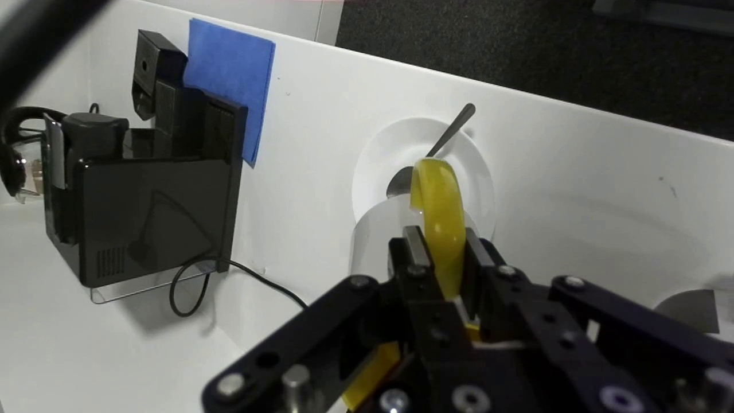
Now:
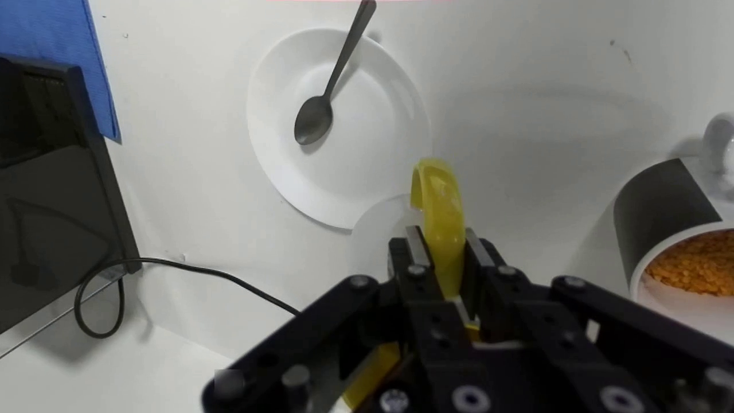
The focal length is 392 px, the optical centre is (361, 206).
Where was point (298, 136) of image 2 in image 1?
[389, 193]
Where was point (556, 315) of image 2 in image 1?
on the gripper
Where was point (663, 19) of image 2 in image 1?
[706, 170]
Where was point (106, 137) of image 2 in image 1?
[245, 161]
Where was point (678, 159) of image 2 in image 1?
[711, 290]
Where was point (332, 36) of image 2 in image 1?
[437, 126]
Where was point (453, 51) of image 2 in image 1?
[528, 157]
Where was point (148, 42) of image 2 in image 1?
[302, 101]
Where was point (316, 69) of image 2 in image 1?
[417, 146]
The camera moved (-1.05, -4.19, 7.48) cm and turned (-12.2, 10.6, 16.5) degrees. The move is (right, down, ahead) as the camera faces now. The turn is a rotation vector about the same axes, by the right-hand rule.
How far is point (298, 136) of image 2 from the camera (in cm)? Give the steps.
Match in image 1: (389, 193)
Lens distortion: small
With the camera's turn undone = (389, 193) rotated by (12.2, -10.6, -16.5) degrees = (299, 111)
Disparity in y = 111 - 136 = -25 px
Pixels from centre = 111 - 206 = -95 px
Depth = (focal length * move down - pixels from centre * move ahead) / disparity = (392 * (-4.19) - (-95) * 7.48) / (-25) = (-1642.48 - (-710.6)) / (-25) = -931.88 / (-25) = 37.3 cm
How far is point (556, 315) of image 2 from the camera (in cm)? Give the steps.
Match in image 1: it moves with the camera, so can't triangulate
Depth ≈ 9.9 cm
